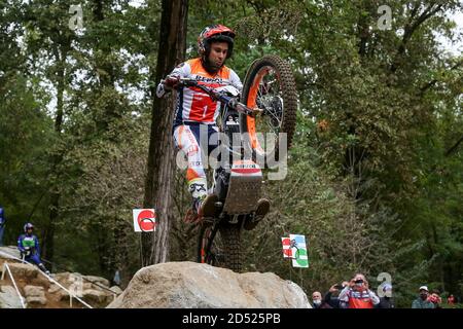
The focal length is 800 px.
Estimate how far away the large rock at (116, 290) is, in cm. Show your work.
Edge pixels: (111, 286), (120, 293)
Real span ≈ 28.8 cm
Apparent span = √((120 − 111)² + (293 − 286)²) = 11 px
Depth = focal length × real span / apparent span = 800 × 28.8 / 11 = 2094.5 cm
